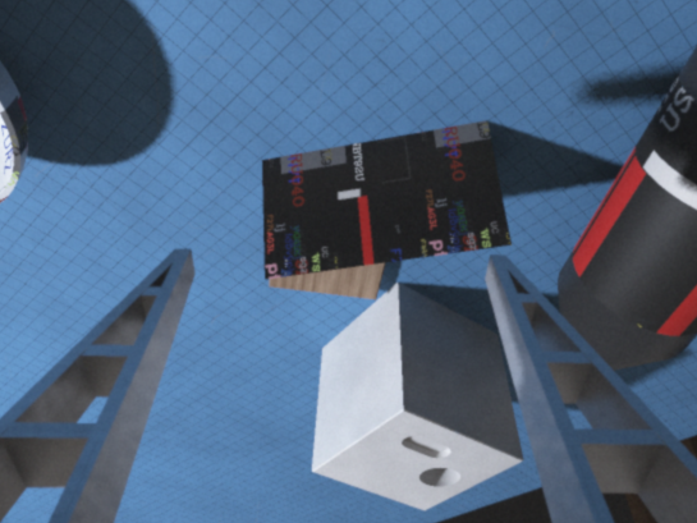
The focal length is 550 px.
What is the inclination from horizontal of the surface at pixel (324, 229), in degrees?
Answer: 61°
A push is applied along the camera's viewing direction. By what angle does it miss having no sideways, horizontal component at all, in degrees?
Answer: 45°
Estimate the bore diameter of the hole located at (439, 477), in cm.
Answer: 1.9 cm
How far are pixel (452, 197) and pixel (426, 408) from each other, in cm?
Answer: 9.2 cm
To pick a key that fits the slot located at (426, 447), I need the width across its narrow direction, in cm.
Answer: 1.1 cm
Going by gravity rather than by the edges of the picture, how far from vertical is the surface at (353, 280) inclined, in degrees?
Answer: 90°
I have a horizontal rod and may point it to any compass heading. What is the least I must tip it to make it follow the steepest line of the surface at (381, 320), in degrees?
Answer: 90°
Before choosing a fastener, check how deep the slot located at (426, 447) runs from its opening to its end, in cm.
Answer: 0.3 cm
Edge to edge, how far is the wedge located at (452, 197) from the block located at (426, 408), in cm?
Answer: 6.0 cm
